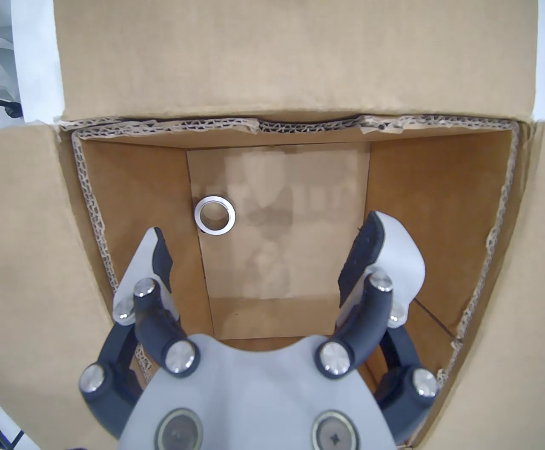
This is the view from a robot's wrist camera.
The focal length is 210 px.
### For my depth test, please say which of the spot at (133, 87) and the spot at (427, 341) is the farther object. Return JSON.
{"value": "spot at (427, 341)"}

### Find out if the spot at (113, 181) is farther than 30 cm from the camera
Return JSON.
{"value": false}

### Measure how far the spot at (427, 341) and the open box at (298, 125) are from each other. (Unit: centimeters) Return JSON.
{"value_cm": 21.1}

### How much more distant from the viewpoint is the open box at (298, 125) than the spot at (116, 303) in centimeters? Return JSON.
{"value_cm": 2.3}

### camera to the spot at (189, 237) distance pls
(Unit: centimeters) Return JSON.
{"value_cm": 23.2}

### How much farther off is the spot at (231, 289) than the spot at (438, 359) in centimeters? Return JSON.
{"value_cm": 14.1}

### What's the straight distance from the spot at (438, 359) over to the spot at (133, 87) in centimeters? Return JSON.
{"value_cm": 27.2}

